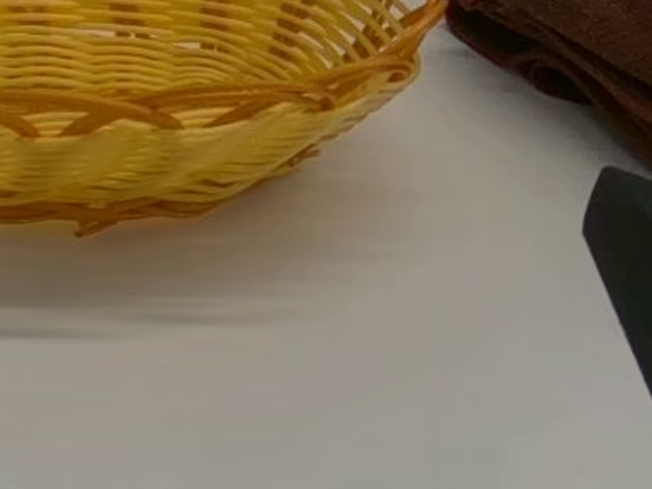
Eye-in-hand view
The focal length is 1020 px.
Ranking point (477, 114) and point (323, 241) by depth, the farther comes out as point (477, 114).
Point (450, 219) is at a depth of 28 cm.
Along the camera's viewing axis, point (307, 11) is 29 cm out.
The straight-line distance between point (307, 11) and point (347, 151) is 4 cm.
